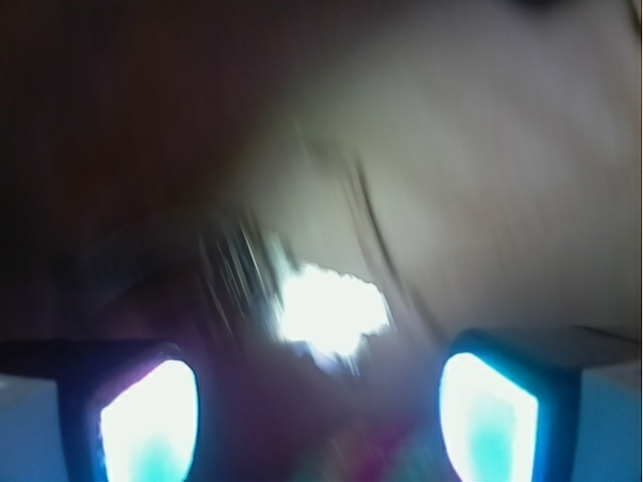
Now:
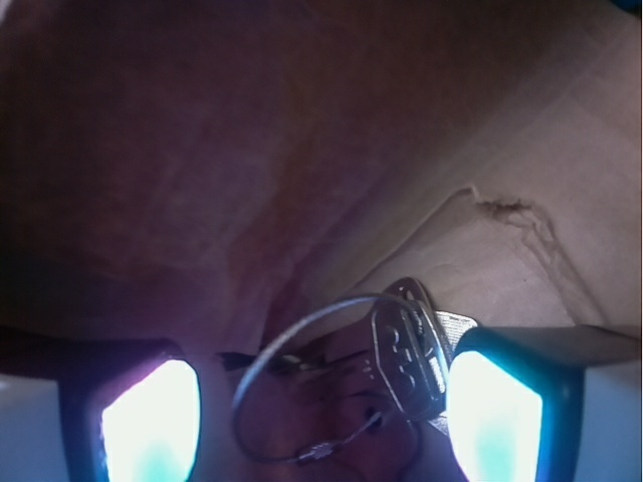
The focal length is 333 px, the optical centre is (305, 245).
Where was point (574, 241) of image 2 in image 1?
[382, 203]
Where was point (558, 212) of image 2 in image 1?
[375, 178]
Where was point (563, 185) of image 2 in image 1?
[384, 156]
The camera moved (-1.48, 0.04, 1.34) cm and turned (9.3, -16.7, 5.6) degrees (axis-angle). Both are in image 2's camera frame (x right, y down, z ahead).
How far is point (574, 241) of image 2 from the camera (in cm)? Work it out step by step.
In image 1: (382, 203)
Lens distortion: too large to triangulate
Depth by eye ≈ 7.6 cm
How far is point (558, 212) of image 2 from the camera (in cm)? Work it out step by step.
In image 1: (375, 178)
Lens distortion: too large to triangulate
Depth by eye ≈ 7.9 cm
